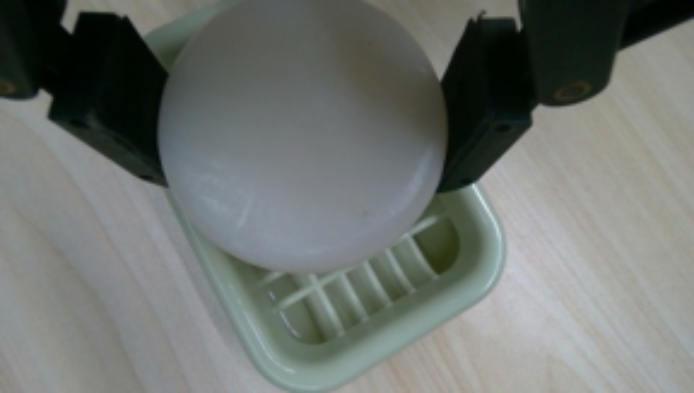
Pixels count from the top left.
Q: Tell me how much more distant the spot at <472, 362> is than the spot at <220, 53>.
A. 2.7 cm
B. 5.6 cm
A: B
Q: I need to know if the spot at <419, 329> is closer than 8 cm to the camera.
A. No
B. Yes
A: A
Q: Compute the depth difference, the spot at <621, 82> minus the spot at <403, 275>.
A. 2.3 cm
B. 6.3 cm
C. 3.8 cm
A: C
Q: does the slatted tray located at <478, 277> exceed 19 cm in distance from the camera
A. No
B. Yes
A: A
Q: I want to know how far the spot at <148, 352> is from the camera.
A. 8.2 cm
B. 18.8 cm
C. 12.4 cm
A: C
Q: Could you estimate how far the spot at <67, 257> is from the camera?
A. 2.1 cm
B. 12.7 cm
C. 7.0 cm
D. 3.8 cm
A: B
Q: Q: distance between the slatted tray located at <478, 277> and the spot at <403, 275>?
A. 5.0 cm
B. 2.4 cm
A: B
